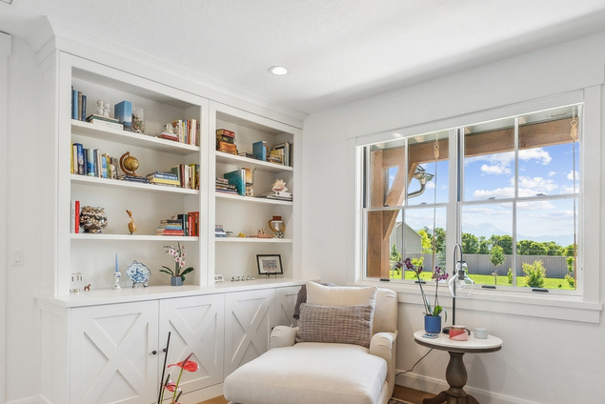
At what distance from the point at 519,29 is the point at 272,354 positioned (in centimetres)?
255

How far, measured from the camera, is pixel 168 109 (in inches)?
144

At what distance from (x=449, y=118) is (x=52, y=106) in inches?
113

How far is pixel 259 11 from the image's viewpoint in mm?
2588

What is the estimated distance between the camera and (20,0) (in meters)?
2.45

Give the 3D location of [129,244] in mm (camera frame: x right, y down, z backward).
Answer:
(-1391, 348, -3307)

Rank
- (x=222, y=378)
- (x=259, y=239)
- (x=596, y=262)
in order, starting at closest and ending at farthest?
(x=596, y=262) < (x=222, y=378) < (x=259, y=239)

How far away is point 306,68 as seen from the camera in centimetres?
336

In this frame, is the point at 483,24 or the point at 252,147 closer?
the point at 483,24

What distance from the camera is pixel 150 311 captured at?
278cm

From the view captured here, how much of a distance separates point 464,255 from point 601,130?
1202 mm

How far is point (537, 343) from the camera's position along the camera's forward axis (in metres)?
2.87

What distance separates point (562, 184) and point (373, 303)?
5.03ft

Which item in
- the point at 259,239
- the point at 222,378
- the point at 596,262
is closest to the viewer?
the point at 596,262

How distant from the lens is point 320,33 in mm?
2847

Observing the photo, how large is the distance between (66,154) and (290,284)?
2.10m

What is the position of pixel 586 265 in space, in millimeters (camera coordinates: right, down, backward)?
(1805, 416, -2738)

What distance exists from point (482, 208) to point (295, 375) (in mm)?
2019

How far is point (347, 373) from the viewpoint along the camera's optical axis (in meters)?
2.23

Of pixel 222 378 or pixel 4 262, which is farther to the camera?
pixel 222 378

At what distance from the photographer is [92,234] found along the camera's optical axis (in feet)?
9.26

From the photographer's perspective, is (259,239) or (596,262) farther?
(259,239)

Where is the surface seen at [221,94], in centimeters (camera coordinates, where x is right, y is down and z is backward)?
(-70, -89, -369)
